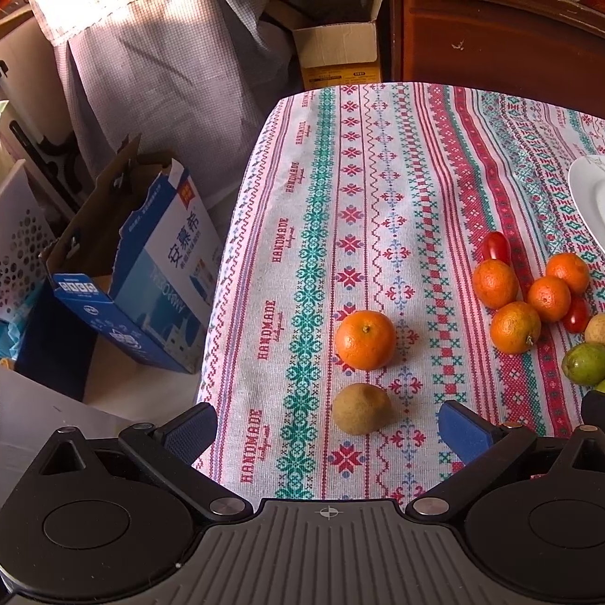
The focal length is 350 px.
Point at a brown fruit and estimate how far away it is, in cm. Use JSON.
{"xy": [361, 408], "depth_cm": 15.9}
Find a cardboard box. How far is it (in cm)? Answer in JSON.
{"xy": [339, 50], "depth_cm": 40.5}
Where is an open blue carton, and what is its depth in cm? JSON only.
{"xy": [143, 279], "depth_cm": 40.1}
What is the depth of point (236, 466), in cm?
16.4
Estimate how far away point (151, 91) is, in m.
0.36
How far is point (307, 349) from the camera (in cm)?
20.1
